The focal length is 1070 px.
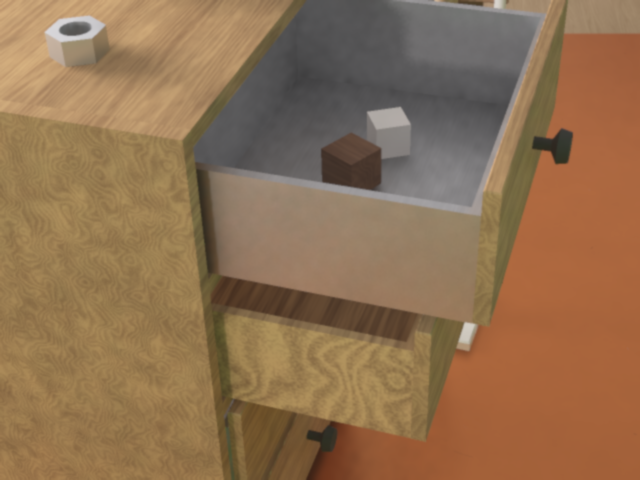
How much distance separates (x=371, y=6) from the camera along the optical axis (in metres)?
0.951

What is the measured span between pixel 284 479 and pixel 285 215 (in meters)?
0.397

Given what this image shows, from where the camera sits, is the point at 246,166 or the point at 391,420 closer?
the point at 391,420

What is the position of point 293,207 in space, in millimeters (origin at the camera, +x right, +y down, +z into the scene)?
(-18, -22, 728)

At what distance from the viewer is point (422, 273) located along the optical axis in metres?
0.726

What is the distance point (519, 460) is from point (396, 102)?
0.435 meters

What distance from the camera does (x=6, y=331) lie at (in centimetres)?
87.1

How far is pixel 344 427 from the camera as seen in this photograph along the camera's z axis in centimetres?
120.4

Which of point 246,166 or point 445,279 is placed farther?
point 246,166

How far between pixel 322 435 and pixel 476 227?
0.458 meters

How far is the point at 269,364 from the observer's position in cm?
82.9

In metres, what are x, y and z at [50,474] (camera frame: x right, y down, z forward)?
(-0.247, 0.215, 0.976)

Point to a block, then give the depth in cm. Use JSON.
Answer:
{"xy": [389, 131], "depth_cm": 88.6}

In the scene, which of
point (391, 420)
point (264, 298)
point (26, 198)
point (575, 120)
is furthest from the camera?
point (575, 120)

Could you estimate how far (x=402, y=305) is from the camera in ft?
2.458

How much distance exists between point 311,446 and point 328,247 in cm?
44.1

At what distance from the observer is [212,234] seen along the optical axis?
30.17 inches

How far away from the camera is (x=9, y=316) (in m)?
0.858
